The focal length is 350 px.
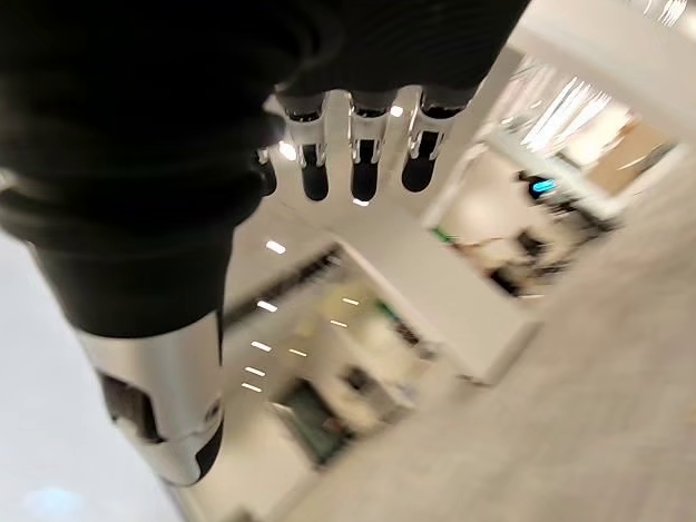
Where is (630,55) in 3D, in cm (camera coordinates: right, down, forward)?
(91.5, -66.7, 120.1)

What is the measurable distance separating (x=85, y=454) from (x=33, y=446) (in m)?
0.050

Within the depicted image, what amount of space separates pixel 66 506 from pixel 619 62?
5.607 feet

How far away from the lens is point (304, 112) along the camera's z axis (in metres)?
0.127

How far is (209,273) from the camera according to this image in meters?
0.071

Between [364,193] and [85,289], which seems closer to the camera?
[85,289]

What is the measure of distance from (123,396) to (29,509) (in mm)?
396

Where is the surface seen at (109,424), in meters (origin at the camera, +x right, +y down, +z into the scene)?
(-0.264, 0.181, 0.371)

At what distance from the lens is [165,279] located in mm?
64

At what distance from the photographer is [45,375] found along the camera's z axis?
1.240 ft

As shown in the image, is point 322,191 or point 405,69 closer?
point 405,69

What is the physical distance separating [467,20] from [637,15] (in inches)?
63.84

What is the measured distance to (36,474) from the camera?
1.049 ft

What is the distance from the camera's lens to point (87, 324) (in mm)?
68

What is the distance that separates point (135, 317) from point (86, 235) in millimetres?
23

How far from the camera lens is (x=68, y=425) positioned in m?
0.355

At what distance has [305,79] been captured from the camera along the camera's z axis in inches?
3.30

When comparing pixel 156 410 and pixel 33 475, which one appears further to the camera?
pixel 33 475

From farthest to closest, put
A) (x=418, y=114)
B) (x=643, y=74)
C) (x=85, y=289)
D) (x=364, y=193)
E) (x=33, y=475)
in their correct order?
(x=643, y=74)
(x=33, y=475)
(x=364, y=193)
(x=418, y=114)
(x=85, y=289)

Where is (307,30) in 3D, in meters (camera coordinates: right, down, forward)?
(-0.007, -0.039, 0.062)

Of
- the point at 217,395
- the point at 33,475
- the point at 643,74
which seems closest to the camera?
the point at 217,395

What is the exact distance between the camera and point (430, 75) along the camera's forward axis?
0.094m

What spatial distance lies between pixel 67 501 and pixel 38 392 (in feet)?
0.404
